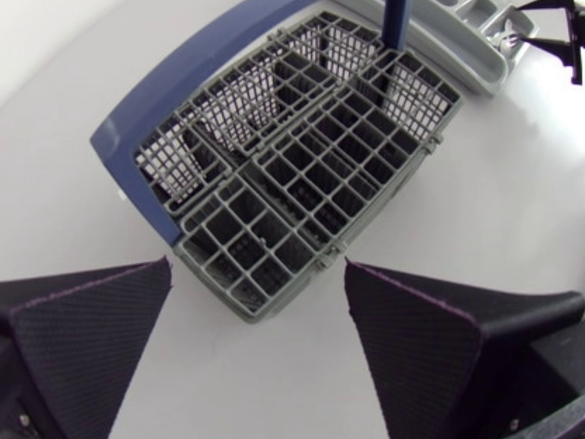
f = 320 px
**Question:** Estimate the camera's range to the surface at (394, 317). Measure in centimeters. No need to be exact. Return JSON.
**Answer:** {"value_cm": 7}

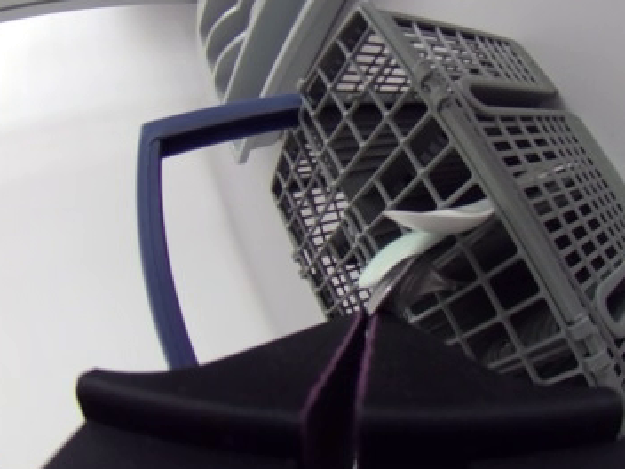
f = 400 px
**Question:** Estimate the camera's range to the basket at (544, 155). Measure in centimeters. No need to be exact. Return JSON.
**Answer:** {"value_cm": 15}

